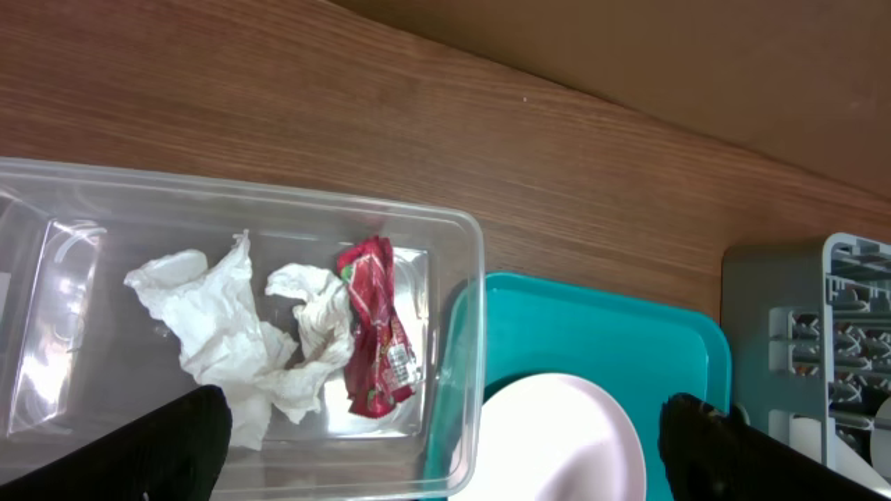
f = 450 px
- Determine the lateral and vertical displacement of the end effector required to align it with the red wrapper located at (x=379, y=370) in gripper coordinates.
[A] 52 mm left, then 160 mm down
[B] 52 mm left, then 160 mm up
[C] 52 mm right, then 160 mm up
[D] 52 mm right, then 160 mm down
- A
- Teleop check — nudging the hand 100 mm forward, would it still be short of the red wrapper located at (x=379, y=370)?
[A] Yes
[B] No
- A
